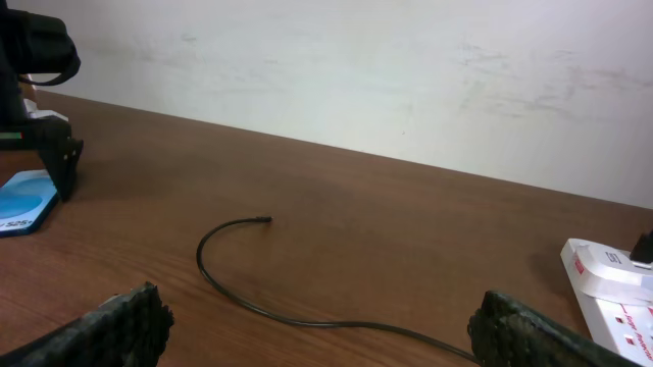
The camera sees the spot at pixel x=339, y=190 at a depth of 51.4 cm.
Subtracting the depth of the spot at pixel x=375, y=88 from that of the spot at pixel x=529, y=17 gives -11.7 cm.
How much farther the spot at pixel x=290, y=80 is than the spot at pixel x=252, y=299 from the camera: 32.1 cm.
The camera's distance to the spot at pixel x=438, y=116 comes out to 57.6 cm.
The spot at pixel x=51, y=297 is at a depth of 30.2 cm.
